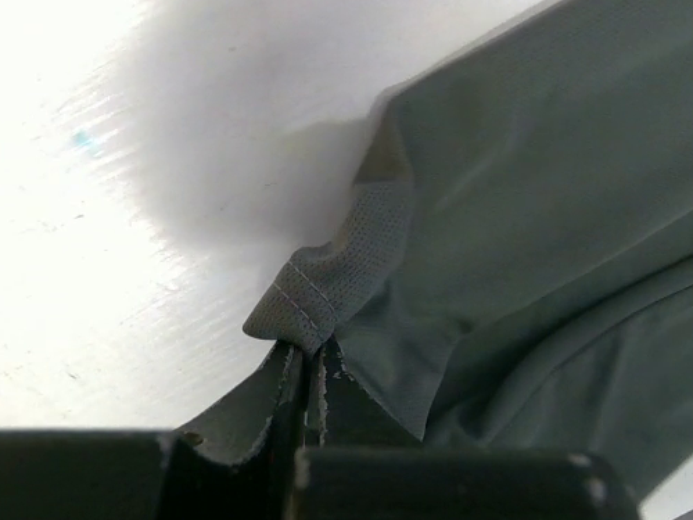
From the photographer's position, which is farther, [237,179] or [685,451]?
[685,451]

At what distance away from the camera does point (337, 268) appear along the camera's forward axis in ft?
0.463

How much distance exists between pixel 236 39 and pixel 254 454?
0.376 feet

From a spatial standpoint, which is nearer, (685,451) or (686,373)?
(686,373)

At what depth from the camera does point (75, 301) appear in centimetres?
16.6

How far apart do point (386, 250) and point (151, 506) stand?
12.6 centimetres

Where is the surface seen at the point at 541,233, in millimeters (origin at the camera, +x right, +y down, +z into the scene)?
(69, -9, 193)

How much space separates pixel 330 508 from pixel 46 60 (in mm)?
143

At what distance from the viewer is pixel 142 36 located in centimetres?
13.8

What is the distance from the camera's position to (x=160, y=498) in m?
0.033

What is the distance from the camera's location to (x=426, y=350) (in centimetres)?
19.9

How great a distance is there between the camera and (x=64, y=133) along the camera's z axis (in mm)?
143

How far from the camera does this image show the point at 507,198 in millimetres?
184

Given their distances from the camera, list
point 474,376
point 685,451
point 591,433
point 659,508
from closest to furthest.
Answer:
1. point 474,376
2. point 591,433
3. point 685,451
4. point 659,508

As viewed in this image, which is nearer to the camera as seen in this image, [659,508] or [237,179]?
[237,179]

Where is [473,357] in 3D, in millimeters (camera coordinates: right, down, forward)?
(49, 38, 210)

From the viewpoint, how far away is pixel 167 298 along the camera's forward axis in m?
0.174

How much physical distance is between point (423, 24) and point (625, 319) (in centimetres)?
14.3

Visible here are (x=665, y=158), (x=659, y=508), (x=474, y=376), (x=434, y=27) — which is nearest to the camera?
(x=434, y=27)

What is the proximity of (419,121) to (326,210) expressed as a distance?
39 mm

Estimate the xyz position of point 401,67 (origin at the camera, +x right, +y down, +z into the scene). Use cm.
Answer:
(1.6, -5.6, 15.9)

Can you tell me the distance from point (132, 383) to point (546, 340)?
0.158 metres

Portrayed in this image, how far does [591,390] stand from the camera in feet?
0.752
